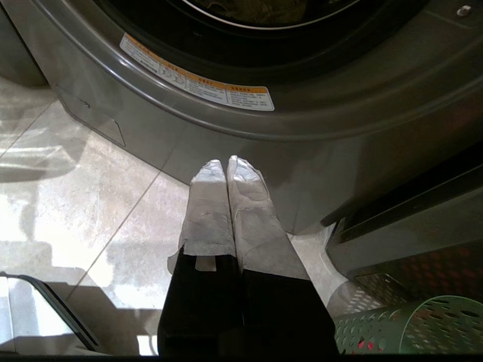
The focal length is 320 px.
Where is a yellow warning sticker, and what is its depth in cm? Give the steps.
Pixel: (197, 81)
Endpoints: (121, 49), (274, 108)
Span in the image = √((274 − 121)² + (108 − 49)²) = 164 px
Real span ≈ 24.2 cm
Distance = focal length × real span / span in the image = 320 × 24.2 / 164 = 47.2 cm
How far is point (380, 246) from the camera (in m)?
0.529
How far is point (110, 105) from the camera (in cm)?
58.9
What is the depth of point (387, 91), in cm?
31.8
